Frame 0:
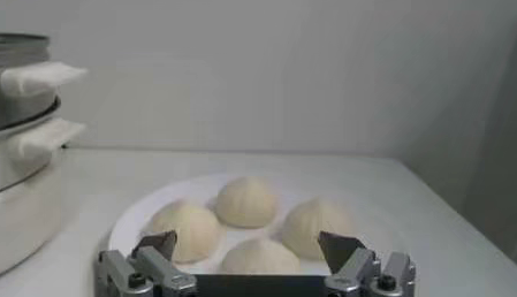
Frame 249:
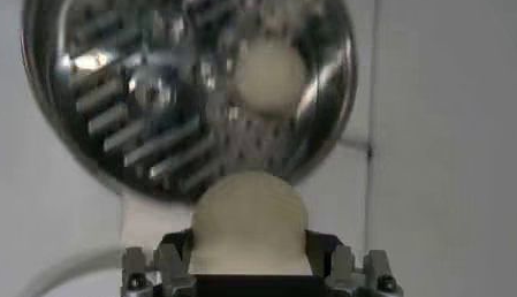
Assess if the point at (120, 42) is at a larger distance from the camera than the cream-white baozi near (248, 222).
yes
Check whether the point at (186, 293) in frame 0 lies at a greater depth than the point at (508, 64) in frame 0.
no
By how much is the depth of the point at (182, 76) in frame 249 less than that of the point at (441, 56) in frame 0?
31.4 cm
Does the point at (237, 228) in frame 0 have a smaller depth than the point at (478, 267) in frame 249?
yes
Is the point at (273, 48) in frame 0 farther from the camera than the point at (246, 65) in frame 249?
yes
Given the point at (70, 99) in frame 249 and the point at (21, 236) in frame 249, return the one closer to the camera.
the point at (70, 99) in frame 249
